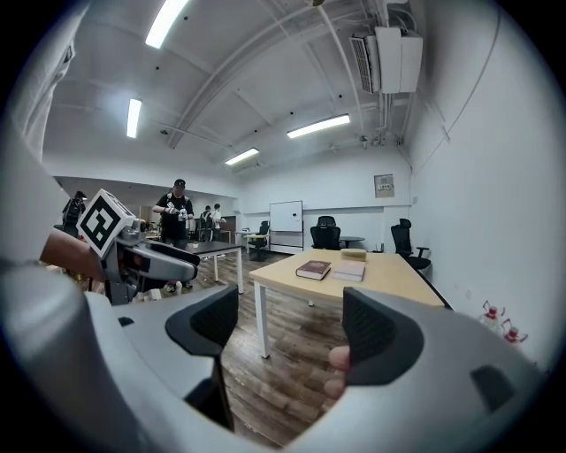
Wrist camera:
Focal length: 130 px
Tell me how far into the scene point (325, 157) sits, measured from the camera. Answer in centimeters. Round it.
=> 341
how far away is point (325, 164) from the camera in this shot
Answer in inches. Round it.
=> 134
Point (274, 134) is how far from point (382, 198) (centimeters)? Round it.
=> 294
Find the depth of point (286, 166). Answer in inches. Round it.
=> 161
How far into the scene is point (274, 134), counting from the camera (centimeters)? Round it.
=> 282
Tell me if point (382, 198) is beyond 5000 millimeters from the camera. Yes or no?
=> No.
